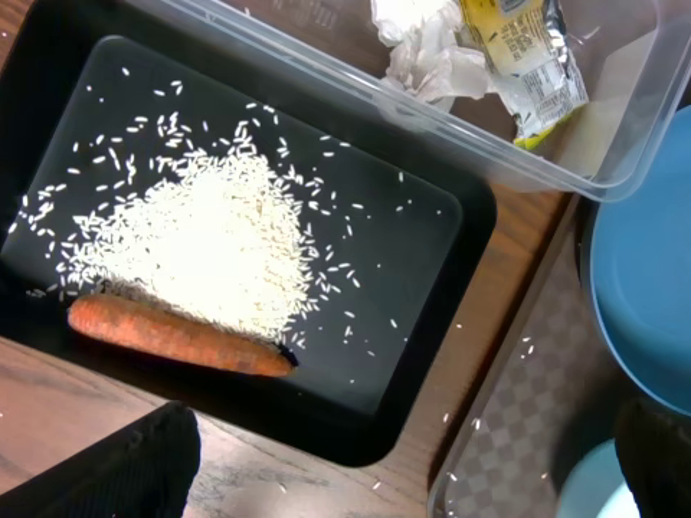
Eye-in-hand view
forward gripper travel left to the black tray @ (334, 416): 157mm
lateral correction for the black tray @ (334, 416): 44mm to the left
